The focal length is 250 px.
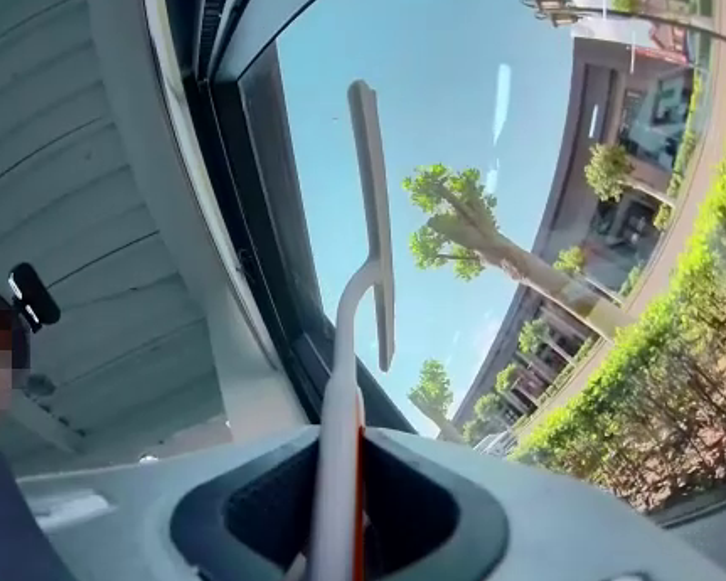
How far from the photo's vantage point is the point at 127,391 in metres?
1.445

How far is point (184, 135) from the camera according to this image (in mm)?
382

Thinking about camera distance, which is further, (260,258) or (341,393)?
(260,258)

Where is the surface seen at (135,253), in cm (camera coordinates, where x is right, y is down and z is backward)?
(-130.4, -23.1, -115.1)

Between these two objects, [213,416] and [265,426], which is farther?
[213,416]

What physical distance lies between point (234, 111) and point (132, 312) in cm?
157.7

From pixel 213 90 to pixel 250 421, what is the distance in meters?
0.819

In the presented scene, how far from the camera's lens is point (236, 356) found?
85.2 cm

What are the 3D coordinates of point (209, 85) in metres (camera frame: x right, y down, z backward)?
(-0.264, -0.369, -0.337)

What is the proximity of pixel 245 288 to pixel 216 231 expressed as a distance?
0.180 meters

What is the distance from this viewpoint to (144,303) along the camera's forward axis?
130.1 centimetres

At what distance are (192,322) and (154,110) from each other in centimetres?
133.2

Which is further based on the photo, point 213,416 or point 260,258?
point 213,416

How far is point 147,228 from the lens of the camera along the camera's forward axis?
113.5 cm

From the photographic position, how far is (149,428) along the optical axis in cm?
167.5

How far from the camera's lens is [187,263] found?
123.0 cm

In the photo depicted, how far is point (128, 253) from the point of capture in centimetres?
112.6

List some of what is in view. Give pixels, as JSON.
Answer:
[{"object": "squeegee", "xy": [373, 206]}]
